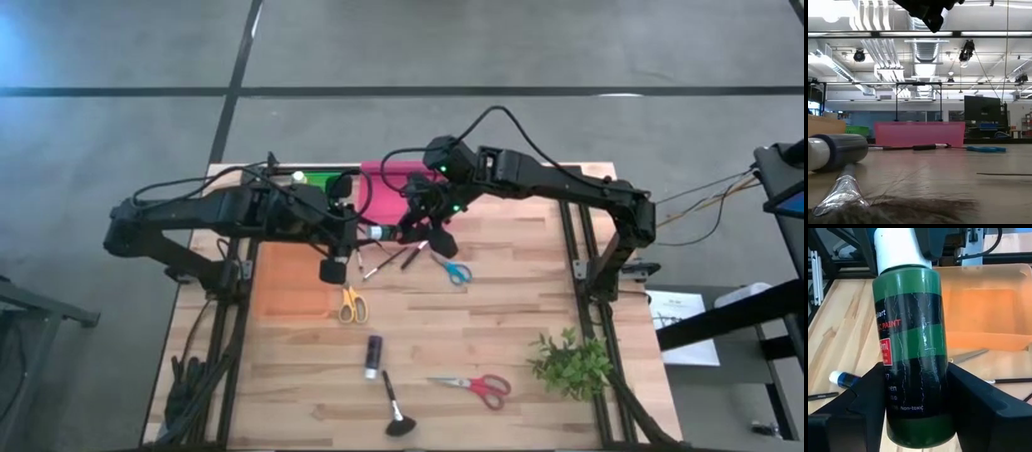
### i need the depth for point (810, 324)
approximately 541 millimetres

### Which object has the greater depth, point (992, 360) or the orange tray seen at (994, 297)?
the orange tray seen at (994, 297)

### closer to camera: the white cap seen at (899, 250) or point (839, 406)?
point (839, 406)

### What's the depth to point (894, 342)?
approximately 87 millimetres

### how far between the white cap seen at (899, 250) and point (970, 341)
approximately 340 millimetres

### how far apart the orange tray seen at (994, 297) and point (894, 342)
approximately 467 millimetres

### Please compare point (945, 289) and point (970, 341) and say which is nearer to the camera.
point (970, 341)

